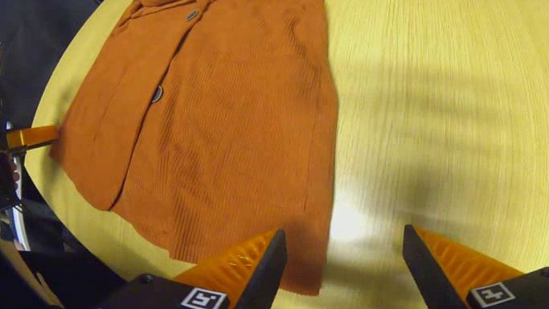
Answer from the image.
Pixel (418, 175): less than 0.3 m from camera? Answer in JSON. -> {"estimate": true}
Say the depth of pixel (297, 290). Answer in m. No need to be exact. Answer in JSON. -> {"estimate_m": 0.17}
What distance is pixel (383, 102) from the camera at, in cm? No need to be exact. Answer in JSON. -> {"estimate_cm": 20}
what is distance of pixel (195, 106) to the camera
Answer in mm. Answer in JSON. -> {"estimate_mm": 240}
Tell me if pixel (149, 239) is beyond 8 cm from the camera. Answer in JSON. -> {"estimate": true}
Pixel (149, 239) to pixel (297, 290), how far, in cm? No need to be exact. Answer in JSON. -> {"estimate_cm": 14}
